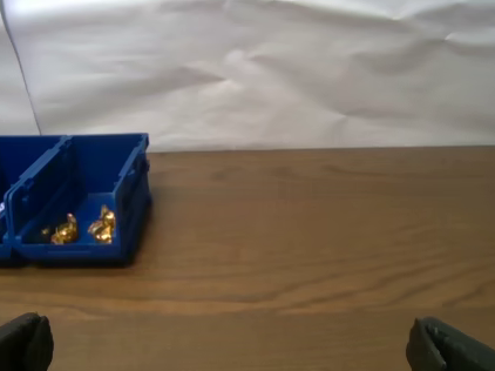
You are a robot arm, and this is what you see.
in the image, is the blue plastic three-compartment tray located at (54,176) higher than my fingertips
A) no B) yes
B
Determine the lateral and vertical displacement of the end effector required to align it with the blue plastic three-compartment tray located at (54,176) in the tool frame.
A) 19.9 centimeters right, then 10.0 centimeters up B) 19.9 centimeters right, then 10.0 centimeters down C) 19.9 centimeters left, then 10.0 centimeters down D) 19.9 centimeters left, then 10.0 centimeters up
C
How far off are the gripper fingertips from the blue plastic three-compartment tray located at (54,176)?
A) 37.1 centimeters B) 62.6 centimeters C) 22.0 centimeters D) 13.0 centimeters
A
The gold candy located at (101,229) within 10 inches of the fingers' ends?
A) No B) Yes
A
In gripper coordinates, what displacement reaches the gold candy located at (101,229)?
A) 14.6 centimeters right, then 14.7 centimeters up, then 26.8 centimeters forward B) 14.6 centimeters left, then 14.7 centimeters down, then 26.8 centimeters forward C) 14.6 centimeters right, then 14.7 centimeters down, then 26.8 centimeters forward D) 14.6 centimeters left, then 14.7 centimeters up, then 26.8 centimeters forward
B
